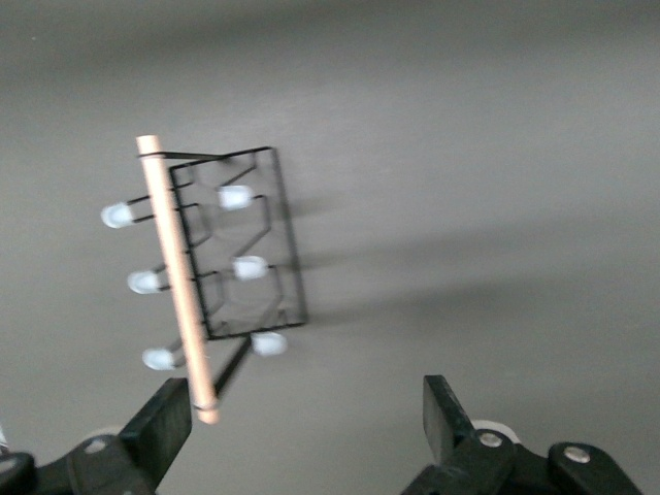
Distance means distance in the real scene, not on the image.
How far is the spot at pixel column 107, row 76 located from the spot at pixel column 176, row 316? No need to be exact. 31 cm
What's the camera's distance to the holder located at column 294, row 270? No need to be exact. 50 cm
